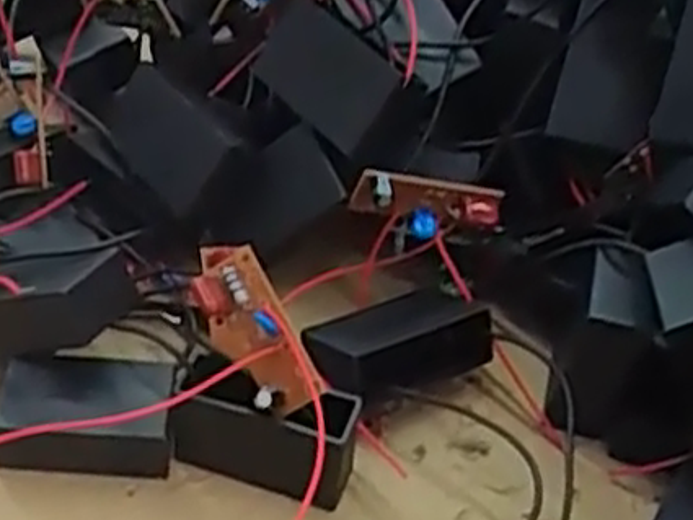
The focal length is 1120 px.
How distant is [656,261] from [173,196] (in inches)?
5.69

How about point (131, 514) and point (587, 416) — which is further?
point (587, 416)

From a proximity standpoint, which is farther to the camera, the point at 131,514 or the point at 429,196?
the point at 429,196

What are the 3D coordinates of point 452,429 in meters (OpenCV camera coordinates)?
(0.030, 0.049, 0.323)

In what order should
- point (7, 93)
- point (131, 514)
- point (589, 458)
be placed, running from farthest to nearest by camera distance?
point (7, 93) > point (589, 458) > point (131, 514)

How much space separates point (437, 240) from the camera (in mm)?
352

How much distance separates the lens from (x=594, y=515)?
0.31 m

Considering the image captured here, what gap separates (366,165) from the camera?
329 millimetres

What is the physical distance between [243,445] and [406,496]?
4.7 centimetres

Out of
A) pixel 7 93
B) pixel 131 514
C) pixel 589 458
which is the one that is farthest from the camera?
pixel 7 93

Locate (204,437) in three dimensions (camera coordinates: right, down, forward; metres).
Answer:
(-0.039, 0.049, 0.304)

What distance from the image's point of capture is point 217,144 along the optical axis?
1.106ft

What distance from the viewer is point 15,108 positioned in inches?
14.47

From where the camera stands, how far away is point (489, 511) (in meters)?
0.30

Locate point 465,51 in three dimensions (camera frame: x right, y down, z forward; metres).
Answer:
(0.035, -0.062, 0.341)

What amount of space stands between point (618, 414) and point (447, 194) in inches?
3.19

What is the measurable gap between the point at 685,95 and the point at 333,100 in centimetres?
9.8

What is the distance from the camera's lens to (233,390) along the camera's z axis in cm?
29.0

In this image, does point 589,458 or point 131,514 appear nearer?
point 131,514

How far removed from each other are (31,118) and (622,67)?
184mm

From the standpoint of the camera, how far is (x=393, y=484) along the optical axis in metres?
0.31

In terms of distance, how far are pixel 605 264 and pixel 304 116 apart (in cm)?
9.9

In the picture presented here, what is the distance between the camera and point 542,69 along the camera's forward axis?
1.128 feet
